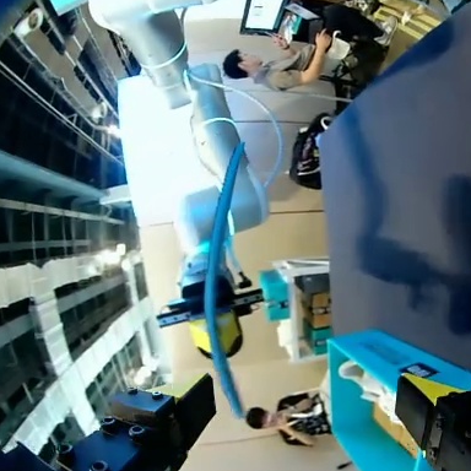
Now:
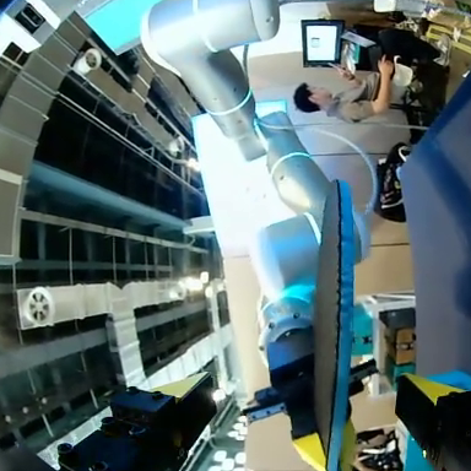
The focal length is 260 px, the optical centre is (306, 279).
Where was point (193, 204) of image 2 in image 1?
[110, 172]
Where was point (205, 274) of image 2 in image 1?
[121, 246]
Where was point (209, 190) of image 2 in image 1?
[126, 158]
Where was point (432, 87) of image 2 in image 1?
[366, 63]
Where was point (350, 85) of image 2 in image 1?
[283, 54]
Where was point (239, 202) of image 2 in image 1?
[157, 169]
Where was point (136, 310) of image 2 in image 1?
[57, 290]
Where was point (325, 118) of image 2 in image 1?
[251, 85]
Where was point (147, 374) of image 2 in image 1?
[73, 358]
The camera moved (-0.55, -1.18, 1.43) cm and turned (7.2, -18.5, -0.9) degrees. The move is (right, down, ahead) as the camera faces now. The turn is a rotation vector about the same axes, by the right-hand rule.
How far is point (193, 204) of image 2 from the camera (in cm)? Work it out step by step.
Same point in image 1: (110, 172)
Lens distortion: too large to triangulate
Estimated depth: about 620.2 cm
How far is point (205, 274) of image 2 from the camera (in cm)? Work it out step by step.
Same point in image 1: (121, 246)
Lens distortion: too large to triangulate
Estimated depth: about 669.8 cm
